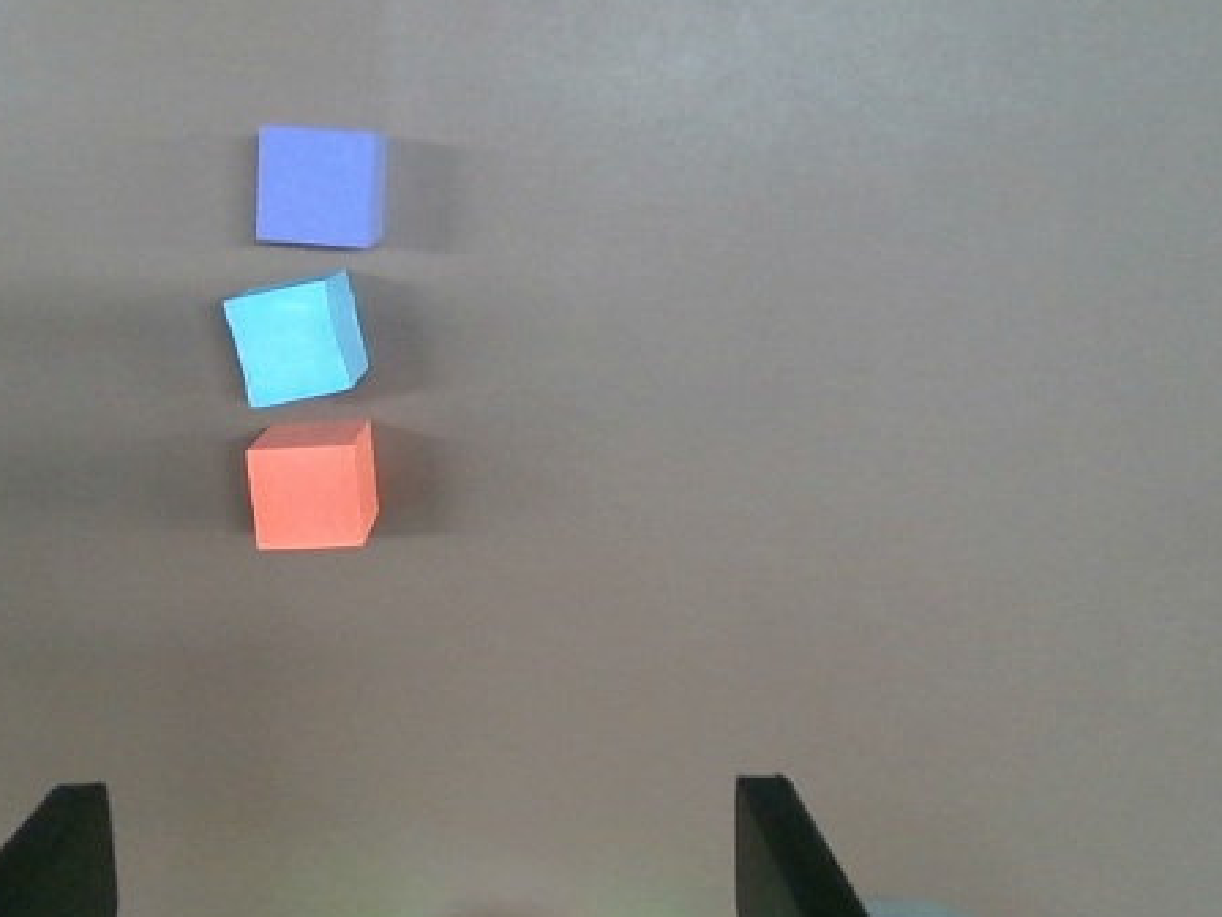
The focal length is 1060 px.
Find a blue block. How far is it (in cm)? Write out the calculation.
Pixel: (298, 331)
Edges: (239, 353), (359, 327)
Size in the image = sqrt((359 - 239)**2 + (353 - 327)**2) = 123 px
True size ~ 6.7 cm
Depth = focal length * true size / size in the image = 1060 * 6.7 / 123 = 57.7 cm
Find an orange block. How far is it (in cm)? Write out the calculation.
Pixel: (309, 473)
Edges: (309, 423), (315, 546)
Size in the image = sqrt((315 - 309)**2 + (546 - 423)**2) = 123 px
True size ~ 7.3 cm
Depth = focal length * true size / size in the image = 1060 * 7.3 / 123 = 62.9 cm
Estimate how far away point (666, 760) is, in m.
0.697
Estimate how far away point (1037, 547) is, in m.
0.647
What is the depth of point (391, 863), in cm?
72.9
